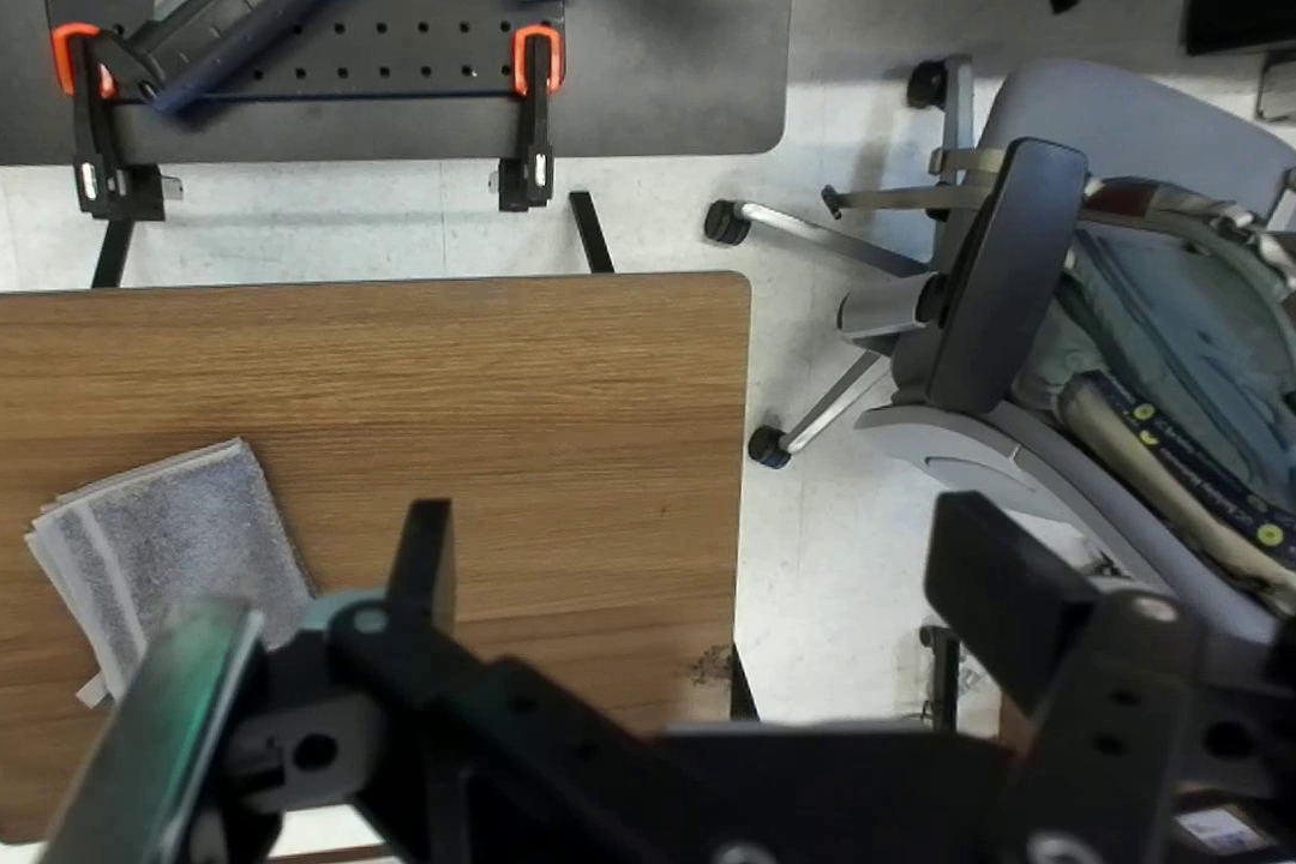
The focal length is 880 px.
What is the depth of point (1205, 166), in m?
0.993
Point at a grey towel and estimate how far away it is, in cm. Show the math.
Location: (165, 535)
Edge pixels: (67, 605), (284, 530)
Size in pixels = √((284 − 67)² + (605 − 530)²) = 230 px
Physical size ≈ 16.7 cm
Distance = focal length × physical size ÷ size in pixels = 880 × 16.7 ÷ 230 = 63.9 cm
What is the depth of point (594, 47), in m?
0.640
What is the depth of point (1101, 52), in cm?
137.0
